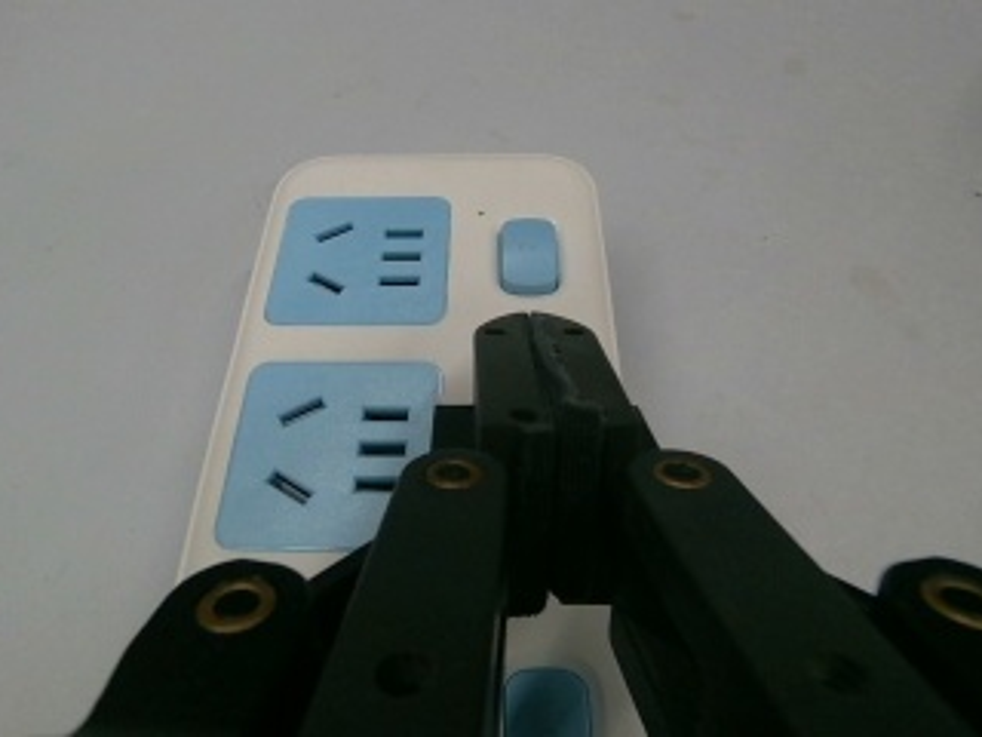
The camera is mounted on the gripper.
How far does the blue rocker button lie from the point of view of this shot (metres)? About 0.128 m.
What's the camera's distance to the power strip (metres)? Roughly 0.122 m from the viewpoint.
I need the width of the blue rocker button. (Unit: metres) About 0.011 m across.
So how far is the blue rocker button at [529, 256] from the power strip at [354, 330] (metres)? roughly 0.036 m
